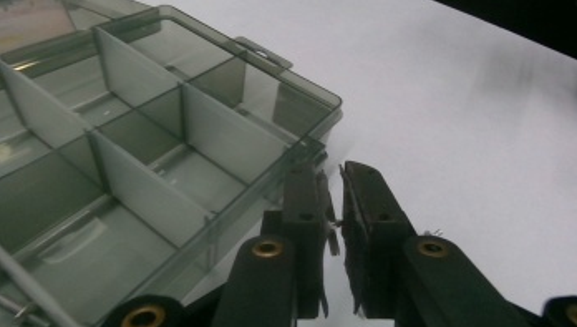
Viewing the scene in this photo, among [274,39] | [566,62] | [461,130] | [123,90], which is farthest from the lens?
[566,62]

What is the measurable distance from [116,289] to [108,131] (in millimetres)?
63

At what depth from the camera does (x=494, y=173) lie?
0.765ft

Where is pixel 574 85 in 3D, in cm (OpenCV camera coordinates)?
(28.1, -7.7, 34.6)

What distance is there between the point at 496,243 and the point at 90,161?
0.21 metres

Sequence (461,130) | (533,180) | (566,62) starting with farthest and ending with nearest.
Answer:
(566,62)
(461,130)
(533,180)

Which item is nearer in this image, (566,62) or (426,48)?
(426,48)

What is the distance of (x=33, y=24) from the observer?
0.25m

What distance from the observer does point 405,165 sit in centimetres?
22.3

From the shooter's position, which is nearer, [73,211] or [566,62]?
[73,211]

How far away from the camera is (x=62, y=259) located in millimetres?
145

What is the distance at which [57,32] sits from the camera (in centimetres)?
24.4

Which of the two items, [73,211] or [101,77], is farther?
[101,77]

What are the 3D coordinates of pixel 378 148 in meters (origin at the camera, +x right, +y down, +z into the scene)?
(0.058, -0.009, 0.229)

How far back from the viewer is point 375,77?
0.945 ft

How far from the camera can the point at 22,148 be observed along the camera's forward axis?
17.8 cm

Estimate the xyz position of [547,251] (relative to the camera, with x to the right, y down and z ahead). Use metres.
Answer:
(0.145, 0.049, 0.196)

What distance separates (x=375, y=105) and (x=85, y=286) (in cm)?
20.7

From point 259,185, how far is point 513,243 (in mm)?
151

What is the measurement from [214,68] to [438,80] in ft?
0.67

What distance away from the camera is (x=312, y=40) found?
1.016ft

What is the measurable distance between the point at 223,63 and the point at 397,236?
0.486ft

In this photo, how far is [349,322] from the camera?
149mm
